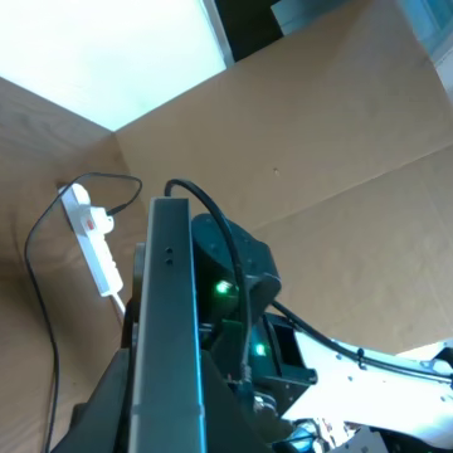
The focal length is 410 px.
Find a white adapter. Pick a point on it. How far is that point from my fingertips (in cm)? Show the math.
Where the fingertips would meet: pixel (170, 371), depth ≈ 9.5 cm
White adapter: pixel (91, 222), depth ≈ 70.0 cm
Forward = object depth - fingertip depth = 70.0 - 9.5 = 60.5 cm
Right of the fingertips ≈ -14.2 cm
Down from the fingertips ≈ -4.2 cm
Distance = √(forward² + right² + down²) = √(60.5² + (-14.2)² + (-4.2)²) = 62.3 cm
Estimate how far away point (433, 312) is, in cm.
93.0
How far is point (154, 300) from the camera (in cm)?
8.6
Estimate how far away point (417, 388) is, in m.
0.334
